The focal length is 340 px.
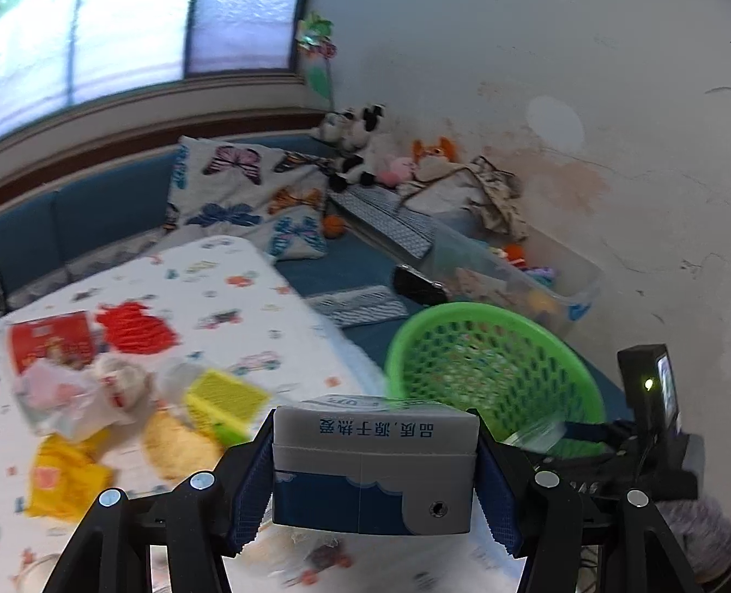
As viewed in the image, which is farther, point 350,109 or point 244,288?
point 350,109

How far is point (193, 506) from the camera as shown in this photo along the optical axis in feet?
0.186

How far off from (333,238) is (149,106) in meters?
1.309

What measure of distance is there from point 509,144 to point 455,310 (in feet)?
2.528

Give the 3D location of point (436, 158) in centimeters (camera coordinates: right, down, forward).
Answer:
(23.7, -47.2, 105.2)

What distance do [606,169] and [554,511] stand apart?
37.13 inches

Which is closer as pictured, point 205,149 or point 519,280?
point 519,280

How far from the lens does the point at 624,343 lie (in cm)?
73.1

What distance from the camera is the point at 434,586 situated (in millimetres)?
165

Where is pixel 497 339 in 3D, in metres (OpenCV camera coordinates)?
(0.186, 0.058, 0.442)

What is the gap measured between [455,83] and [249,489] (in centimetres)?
125.8

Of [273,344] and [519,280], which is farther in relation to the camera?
[519,280]

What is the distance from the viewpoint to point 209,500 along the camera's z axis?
61 mm

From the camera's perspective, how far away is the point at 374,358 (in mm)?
759

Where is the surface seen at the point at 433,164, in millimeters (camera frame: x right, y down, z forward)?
(223, -449, 1054)

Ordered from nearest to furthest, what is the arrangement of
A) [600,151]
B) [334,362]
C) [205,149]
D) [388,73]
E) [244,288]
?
[334,362], [244,288], [600,151], [205,149], [388,73]

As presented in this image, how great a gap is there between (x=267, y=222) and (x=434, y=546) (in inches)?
41.87

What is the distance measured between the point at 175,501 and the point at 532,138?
1076mm

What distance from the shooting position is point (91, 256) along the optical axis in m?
0.911

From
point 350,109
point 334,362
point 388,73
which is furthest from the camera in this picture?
point 350,109

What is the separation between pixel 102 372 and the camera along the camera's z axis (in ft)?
0.749

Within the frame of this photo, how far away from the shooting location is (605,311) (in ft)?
2.535

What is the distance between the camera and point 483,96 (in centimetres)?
91.1
